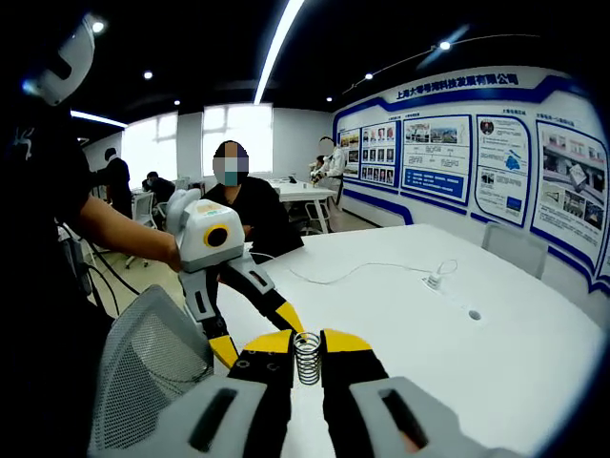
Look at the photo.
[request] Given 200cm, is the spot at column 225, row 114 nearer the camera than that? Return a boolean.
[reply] False
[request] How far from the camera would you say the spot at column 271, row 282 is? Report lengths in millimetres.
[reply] Approximately 222mm.
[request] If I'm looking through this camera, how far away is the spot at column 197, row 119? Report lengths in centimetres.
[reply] 354.6cm from the camera.
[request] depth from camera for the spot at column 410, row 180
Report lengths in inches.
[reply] 100.1in.
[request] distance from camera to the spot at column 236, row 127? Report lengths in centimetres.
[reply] Somewhere near 392.7cm.
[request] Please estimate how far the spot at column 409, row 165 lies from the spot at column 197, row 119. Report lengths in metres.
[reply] Around 4.459m.
